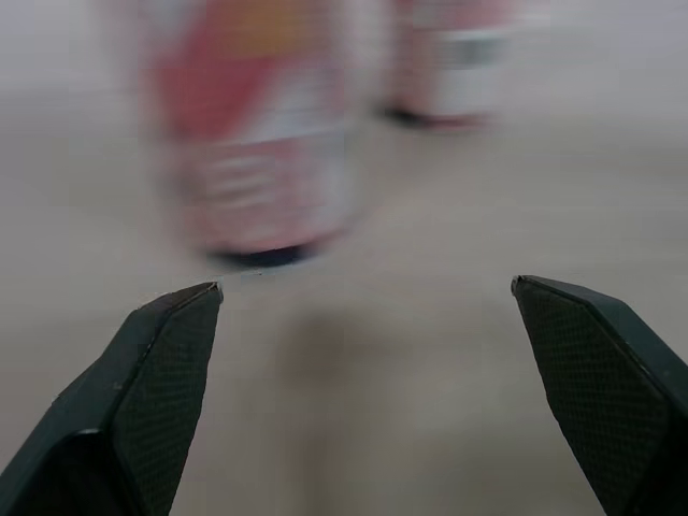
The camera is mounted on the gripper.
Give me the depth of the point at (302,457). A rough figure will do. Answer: 10 centimeters
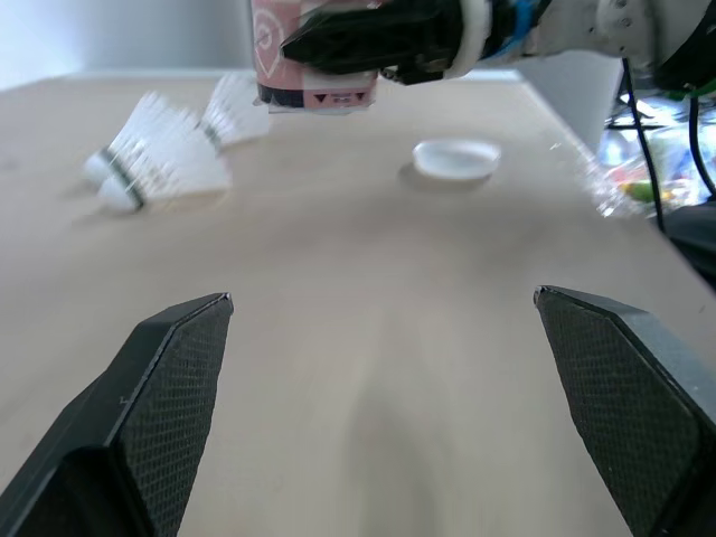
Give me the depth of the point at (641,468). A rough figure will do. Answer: 7 centimeters
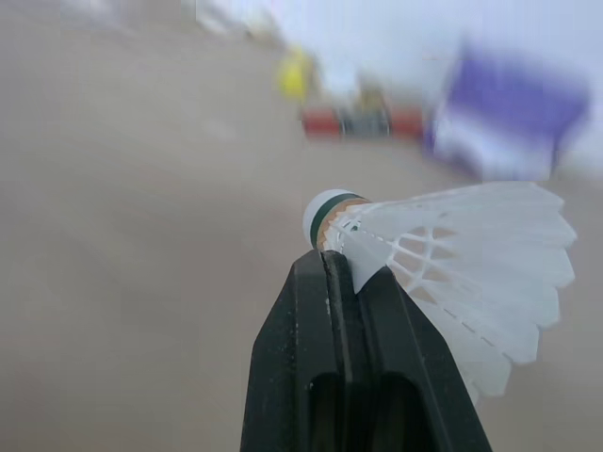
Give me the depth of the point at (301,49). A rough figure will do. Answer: 56 centimeters
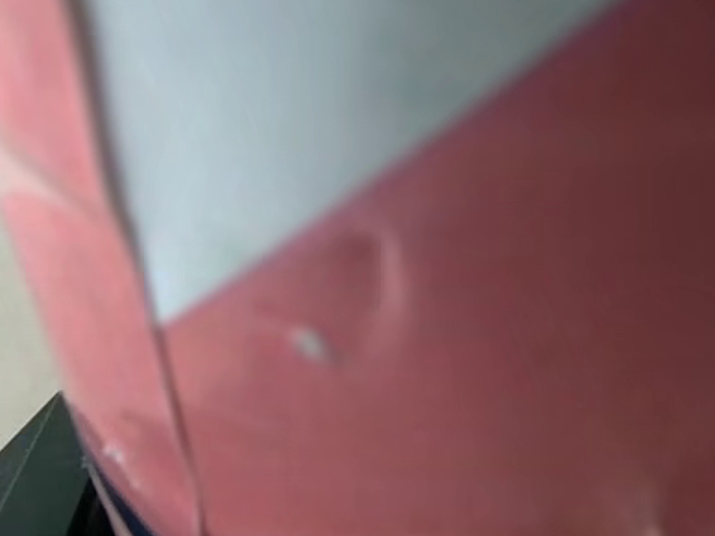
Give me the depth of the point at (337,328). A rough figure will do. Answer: 6 centimeters
